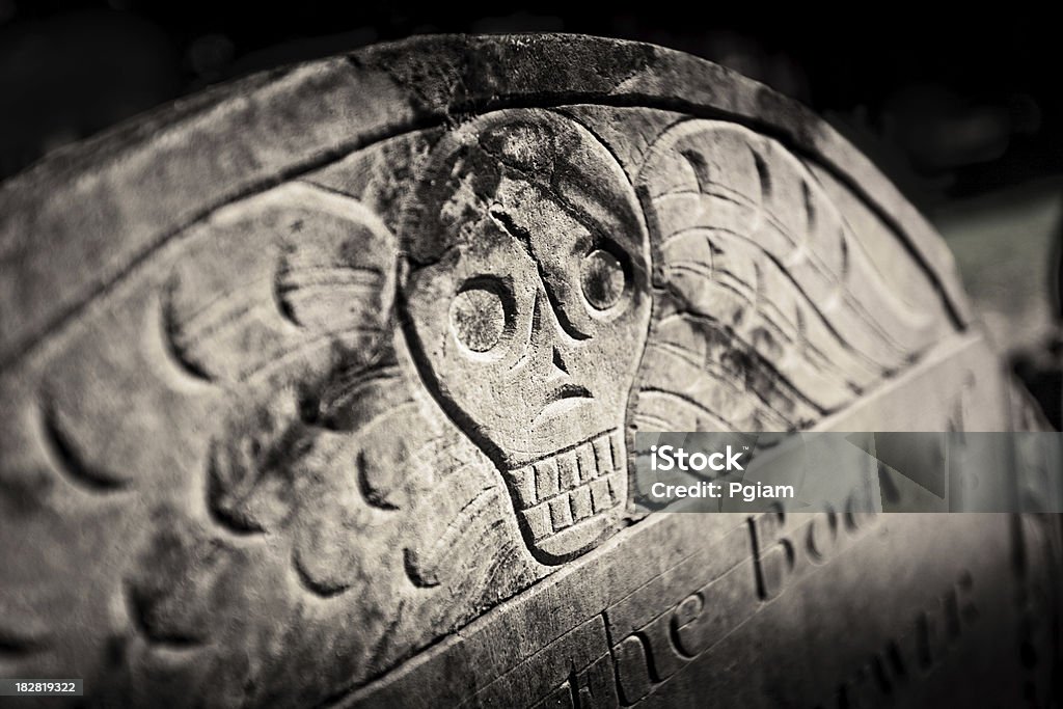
The skull eye socket located at column 480, row 315 vs the carved wing located at column 765, row 289, which is nearer the lens?
the skull eye socket
The carved skull located at column 534, row 314, length end to end (centimetres)?
15.8 centimeters
How wide is the carved skull located at column 534, row 314 from the gripper's point of view (centimetres)?
8.6 centimeters
